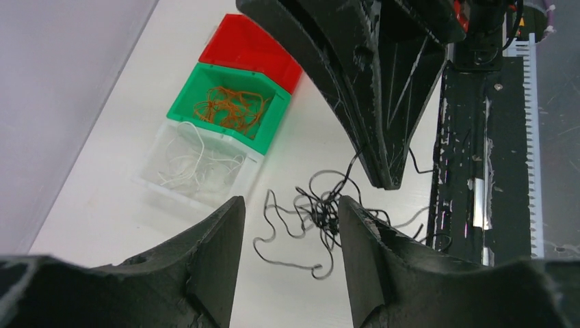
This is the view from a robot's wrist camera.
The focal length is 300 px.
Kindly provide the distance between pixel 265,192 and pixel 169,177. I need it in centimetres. 17.1 cm
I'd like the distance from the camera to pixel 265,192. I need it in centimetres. 49.3 cm
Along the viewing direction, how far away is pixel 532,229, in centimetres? 37.8 cm
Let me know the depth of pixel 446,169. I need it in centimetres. 43.5 cm
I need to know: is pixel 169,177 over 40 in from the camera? No
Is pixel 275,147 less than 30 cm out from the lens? No
